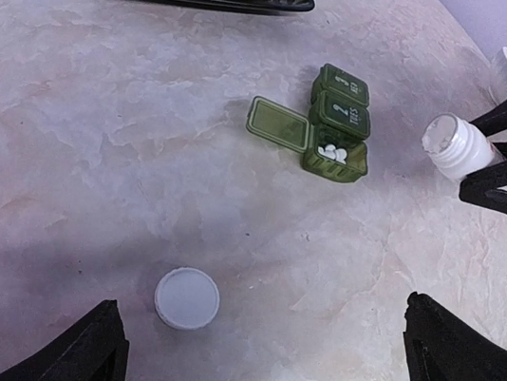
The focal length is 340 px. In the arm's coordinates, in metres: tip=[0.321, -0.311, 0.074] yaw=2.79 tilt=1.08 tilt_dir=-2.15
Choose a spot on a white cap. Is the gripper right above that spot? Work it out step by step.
White cap: pixel (186, 296)
Where the gripper would land: (212, 330)
Offset right in the image ≈ -0.016 m
Offset up in the image ≈ 0.014 m
Image right, in the arm's axes = (cos(yaw), sin(yaw)) = (cos(2.79), sin(2.79)) = (-0.939, 0.344)
Image up, in the arm's axes = (-sin(yaw), cos(yaw)) = (-0.344, -0.939)
Move = offset right * image right + offset up * image up = -0.016 * (-0.939, 0.344) + 0.014 * (-0.344, -0.939) = (0.010, -0.019) m
Goal = tip + move = (0.321, -0.311) + (0.010, -0.019) = (0.331, -0.330) m
Distance to move = sqrt(0.010^2 + (-0.019)^2) = 0.021 m
Lined up (within 0.02 m)? 0.021 >= 0.02, so no
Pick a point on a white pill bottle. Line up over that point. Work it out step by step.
White pill bottle: pixel (460, 151)
Where the gripper would land: (212, 330)
Offset right in the image ≈ 0.104 m
Offset up in the image ≈ 0.074 m
Image right, in the arm's axes = (cos(yaw), sin(yaw)) = (cos(2.79), sin(2.79)) = (-0.939, 0.344)
Image up, in the arm's axes = (-sin(yaw), cos(yaw)) = (-0.344, -0.939)
Move = offset right * image right + offset up * image up = 0.104 * (-0.939, 0.344) + 0.074 * (-0.344, -0.939) = (-0.123, -0.034) m
Goal = tip + move = (0.321, -0.311) + (-0.123, -0.034) = (0.198, -0.345) m
Distance to move = sqrt((-0.123)^2 + (-0.034)^2) = 0.128 m
Already lined up (within 0.02 m)? 0.128 >= 0.02, so no
